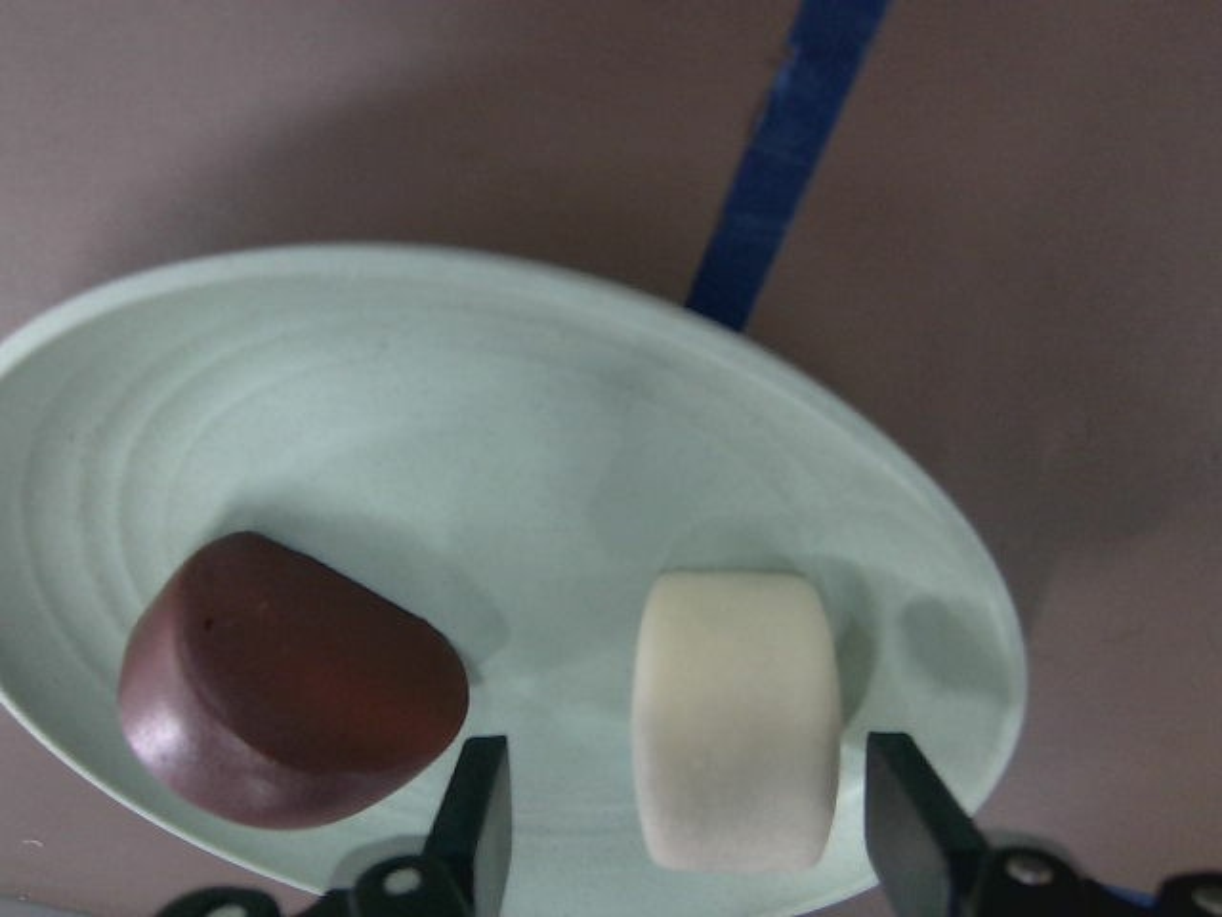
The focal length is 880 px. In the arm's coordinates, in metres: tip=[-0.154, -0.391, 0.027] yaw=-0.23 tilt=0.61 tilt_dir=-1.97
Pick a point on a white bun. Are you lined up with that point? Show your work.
White bun: at (736, 717)
Spot straight below the gripper: (684, 778)
Offset right in the picture ~ 0.008 m
Offset up in the picture ~ 0.020 m
Picture right, in the arm's axes = (cos(yaw), sin(yaw)) = (cos(-0.23), sin(-0.23)) = (0.974, -0.228)
Picture up, in the arm's axes = (-sin(yaw), cos(yaw)) = (0.228, 0.974)
Move = offset right * picture right + offset up * picture up = 0.008 * (0.974, -0.228) + 0.020 * (0.228, 0.974) = (0.012, 0.018) m
Target = tip + move = (-0.154, -0.391) + (0.012, 0.018) = (-0.142, -0.373) m
Distance to move = sqrt(0.012**2 + 0.018**2) = 0.022 m
Lined up (within 0.02 m)? 0.022 >= 0.02, so no
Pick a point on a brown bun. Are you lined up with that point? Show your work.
Brown bun: at (287, 682)
Spot straight below the gripper: (684, 778)
Offset right in the picture ~ -0.071 m
Offset up in the picture ~ 0.018 m
Picture right, in the arm's axes = (cos(yaw), sin(yaw)) = (cos(-0.23), sin(-0.23)) = (0.974, -0.228)
Picture up, in the arm's axes = (-sin(yaw), cos(yaw)) = (0.228, 0.974)
Move = offset right * picture right + offset up * picture up = -0.071 * (0.974, -0.228) + 0.018 * (0.228, 0.974) = (-0.065, 0.034) m
Target = tip + move = (-0.154, -0.391) + (-0.065, 0.034) = (-0.219, -0.357) m
Distance to move = sqrt((-0.065)**2 + 0.034**2) = 0.073 m
Lined up (within 0.02 m)? 0.073 >= 0.02, so no
